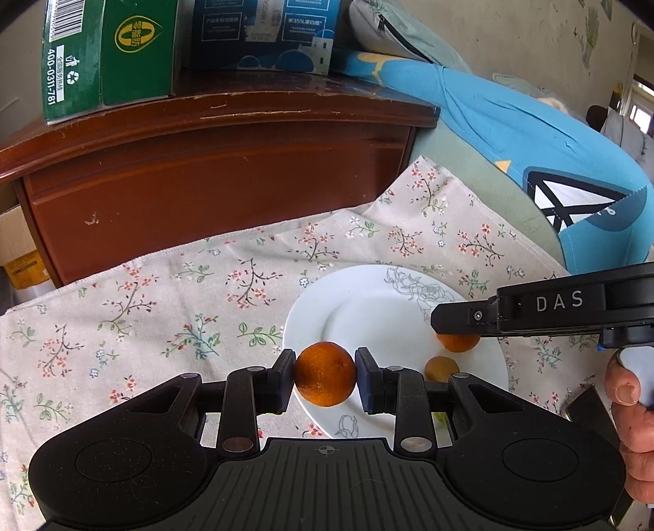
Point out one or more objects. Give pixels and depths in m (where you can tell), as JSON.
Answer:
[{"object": "small orange", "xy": [457, 342], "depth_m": 0.181}, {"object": "kiwi", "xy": [440, 367], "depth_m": 0.222}, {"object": "green carton", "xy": [106, 53]}, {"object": "dark wooden cabinet", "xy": [213, 172], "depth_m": 0.260}, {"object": "white plate", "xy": [368, 302], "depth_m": 0.290}, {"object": "blue box", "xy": [261, 32], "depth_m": 0.349}]

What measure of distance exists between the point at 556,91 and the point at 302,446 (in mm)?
1701

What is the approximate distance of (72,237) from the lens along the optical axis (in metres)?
0.212

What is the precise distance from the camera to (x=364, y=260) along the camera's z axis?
0.345 meters

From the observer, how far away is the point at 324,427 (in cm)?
18.6

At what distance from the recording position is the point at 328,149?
1.013ft

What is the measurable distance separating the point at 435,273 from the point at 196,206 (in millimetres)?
268

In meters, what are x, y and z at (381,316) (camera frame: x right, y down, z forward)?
(0.050, 0.032, 0.281)

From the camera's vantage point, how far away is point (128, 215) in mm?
238

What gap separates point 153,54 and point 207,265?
20.3 centimetres

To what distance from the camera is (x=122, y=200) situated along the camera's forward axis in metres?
0.225

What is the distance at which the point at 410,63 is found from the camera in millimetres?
345

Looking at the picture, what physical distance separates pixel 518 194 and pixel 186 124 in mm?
328

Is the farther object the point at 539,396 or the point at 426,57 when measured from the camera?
the point at 426,57

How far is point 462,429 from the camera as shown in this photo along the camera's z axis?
71 millimetres

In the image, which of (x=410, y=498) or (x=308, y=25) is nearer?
(x=410, y=498)

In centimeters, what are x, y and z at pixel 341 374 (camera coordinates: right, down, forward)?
(0.6, 4.1, 13.3)

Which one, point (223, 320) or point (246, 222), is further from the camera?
point (246, 222)
